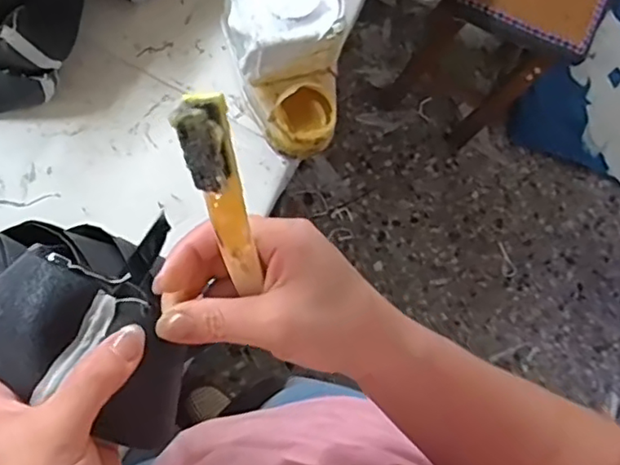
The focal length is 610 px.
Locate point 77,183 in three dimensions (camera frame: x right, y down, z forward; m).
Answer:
(-0.267, -0.056, 0.664)

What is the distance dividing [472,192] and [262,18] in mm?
1036

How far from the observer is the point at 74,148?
26.39 inches

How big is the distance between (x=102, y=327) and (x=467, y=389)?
0.198 m

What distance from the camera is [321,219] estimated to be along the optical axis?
148.5cm

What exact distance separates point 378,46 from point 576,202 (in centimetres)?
61.7

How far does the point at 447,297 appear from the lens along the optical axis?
1.495 m

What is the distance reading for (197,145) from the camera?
244 mm

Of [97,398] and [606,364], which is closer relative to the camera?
[97,398]

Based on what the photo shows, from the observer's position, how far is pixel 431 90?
1.563 metres

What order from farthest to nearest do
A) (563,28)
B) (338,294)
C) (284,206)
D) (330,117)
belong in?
(284,206) → (563,28) → (330,117) → (338,294)

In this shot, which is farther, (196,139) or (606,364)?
(606,364)

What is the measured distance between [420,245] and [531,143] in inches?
15.50

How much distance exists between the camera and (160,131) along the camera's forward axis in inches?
27.27

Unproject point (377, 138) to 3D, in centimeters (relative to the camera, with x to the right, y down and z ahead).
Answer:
(16.1, -23.7, 154.7)

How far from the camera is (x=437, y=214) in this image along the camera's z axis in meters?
1.535

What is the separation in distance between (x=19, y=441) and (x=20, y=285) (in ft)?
0.248

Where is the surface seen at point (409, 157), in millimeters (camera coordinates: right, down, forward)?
(237, -189, 1550)

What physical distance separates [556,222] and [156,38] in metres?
1.181

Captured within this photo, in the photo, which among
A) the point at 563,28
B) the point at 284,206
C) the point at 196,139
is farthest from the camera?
the point at 284,206

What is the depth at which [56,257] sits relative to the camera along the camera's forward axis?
29.3 centimetres

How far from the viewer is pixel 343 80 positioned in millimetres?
1578

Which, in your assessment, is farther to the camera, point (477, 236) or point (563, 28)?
point (477, 236)
